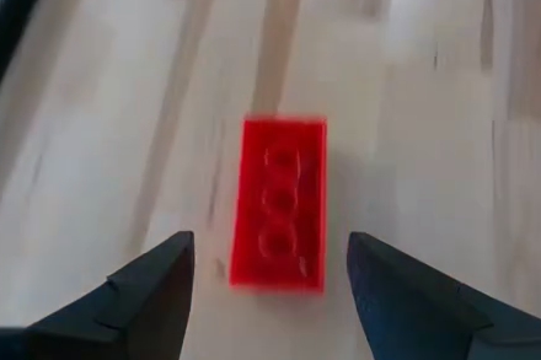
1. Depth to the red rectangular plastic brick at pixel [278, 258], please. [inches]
It's about 5.4 in away.
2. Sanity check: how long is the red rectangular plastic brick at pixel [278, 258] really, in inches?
2.5 in or so.
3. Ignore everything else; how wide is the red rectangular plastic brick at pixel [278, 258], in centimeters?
It measures about 3.1 cm.
